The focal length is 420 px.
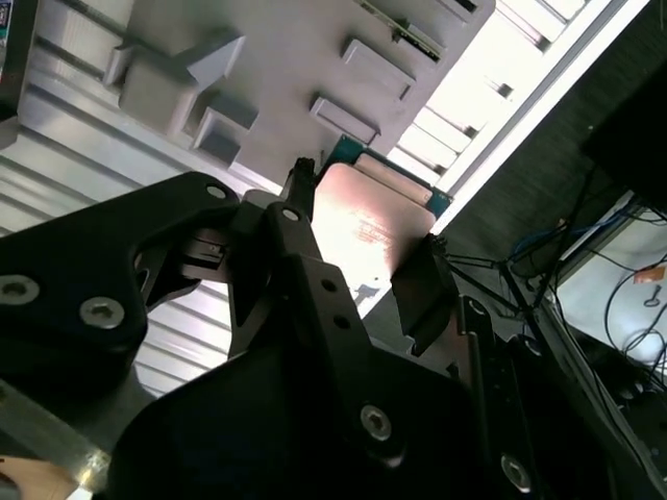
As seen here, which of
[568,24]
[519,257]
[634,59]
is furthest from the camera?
[519,257]

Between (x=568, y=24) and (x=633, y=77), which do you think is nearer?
(x=568, y=24)

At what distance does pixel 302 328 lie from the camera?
0.077 m

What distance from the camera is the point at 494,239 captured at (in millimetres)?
1411

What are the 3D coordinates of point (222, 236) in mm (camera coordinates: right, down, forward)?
(-27, -3, 103)

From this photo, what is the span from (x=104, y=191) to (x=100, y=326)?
370 millimetres

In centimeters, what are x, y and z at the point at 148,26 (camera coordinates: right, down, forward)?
(-13.3, -16.1, 29.8)

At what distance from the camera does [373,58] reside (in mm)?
295

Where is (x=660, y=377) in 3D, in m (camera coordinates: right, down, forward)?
(1.277, 0.504, 1.589)

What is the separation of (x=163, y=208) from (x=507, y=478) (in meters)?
0.084

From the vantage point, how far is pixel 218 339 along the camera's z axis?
1.598ft

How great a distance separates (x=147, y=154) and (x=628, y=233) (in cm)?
133.1

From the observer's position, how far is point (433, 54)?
285 mm

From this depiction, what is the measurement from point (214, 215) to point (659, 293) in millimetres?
1655

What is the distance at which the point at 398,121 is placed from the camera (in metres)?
0.330

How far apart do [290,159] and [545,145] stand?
1.119m

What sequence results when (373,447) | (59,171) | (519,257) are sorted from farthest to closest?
(519,257), (59,171), (373,447)

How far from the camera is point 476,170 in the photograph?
360 mm

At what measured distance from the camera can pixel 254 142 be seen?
34.4 cm

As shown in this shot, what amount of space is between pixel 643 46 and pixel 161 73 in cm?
132.3

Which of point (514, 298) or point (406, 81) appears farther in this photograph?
point (514, 298)

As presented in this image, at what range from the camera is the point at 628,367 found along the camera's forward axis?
5.324 feet

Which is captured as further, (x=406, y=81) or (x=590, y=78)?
(x=590, y=78)
